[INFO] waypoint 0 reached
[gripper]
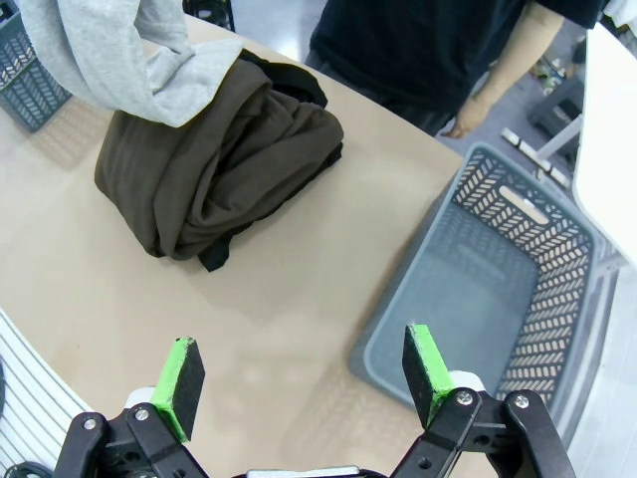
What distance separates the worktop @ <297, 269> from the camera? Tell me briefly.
Looks like 44.4 centimetres.
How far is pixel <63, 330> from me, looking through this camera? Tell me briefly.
The depth is 37.2 centimetres.
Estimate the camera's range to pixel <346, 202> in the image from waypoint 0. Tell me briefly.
48.4 centimetres from the camera.
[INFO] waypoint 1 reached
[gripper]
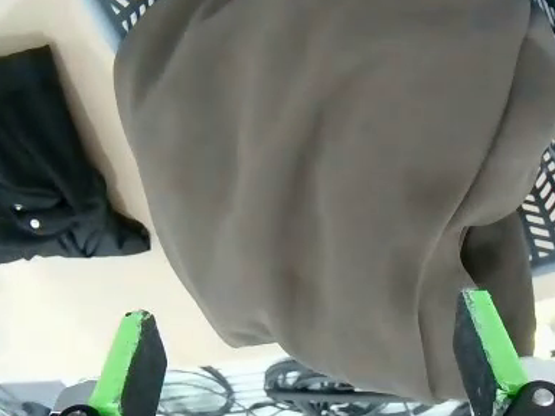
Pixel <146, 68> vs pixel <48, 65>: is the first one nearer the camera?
Yep.
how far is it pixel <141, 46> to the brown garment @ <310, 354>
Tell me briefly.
roughly 17.3 centimetres
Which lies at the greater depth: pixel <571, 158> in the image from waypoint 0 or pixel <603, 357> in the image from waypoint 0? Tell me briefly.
Pixel <571, 158> in the image from waypoint 0, it's more distant.
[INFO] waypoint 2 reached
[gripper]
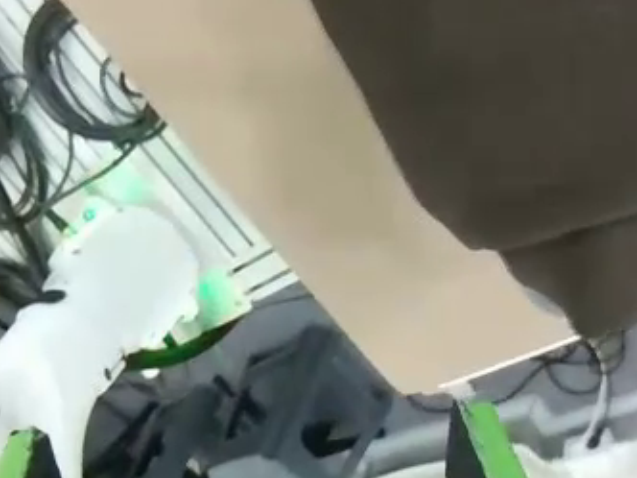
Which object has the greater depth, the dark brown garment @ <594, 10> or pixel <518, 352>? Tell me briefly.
That would be pixel <518, 352>.
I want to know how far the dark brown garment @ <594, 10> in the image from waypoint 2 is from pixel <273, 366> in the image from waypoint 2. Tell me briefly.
roughly 181.6 centimetres
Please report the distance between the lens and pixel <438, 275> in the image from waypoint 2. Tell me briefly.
52.3 centimetres.
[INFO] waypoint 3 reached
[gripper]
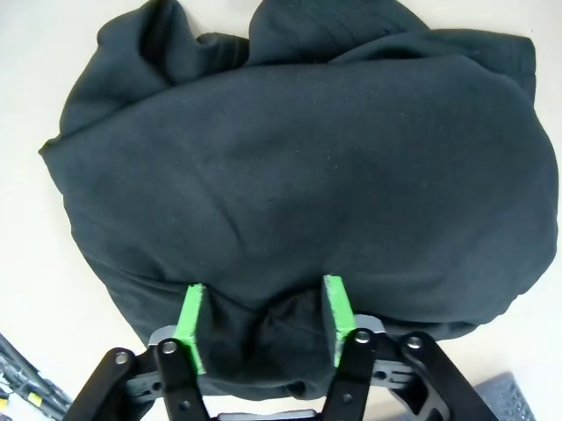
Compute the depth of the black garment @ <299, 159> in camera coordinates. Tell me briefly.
Close to 10.7 centimetres.
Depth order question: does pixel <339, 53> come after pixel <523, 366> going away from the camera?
Nope.
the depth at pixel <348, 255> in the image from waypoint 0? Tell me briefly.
Close to 46.0 centimetres.
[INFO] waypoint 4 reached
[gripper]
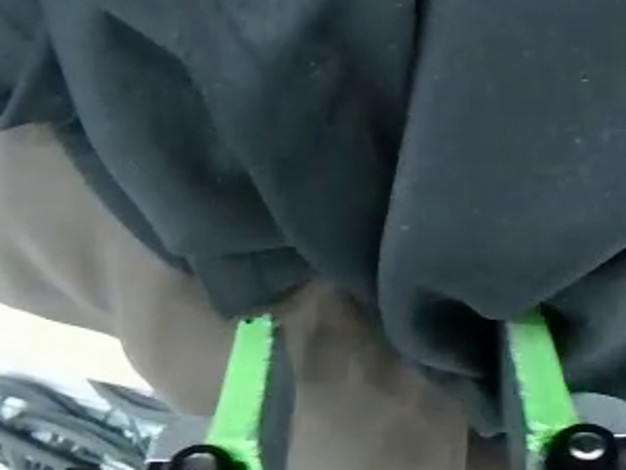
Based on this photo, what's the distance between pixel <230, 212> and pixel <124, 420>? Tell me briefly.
Approximately 71.6 centimetres.
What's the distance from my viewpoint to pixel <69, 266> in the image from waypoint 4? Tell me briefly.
Approximately 17.8 centimetres.
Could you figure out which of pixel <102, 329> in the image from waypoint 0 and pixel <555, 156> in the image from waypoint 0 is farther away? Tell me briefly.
My answer is pixel <555, 156> in the image from waypoint 0.
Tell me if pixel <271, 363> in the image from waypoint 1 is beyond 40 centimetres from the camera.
Yep.
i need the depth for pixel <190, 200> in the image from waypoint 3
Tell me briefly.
Around 11.4 centimetres.
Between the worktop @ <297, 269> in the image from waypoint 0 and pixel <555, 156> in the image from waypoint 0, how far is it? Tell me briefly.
I'd say 204.8 centimetres.
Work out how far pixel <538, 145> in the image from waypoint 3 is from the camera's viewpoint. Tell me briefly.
Roughly 9.5 centimetres from the viewpoint.
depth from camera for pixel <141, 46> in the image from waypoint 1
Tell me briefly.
I'd estimate 24.8 centimetres.
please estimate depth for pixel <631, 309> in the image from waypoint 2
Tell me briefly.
Approximately 20.2 centimetres.
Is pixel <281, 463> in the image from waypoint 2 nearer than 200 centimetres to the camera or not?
Yep.
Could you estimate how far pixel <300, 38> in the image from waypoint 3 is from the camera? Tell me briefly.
The camera is 10.7 centimetres from pixel <300, 38> in the image from waypoint 3.
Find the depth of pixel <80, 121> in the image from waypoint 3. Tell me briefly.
Around 11.0 centimetres.
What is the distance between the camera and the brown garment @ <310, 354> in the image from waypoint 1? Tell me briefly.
It's 25.1 centimetres away.
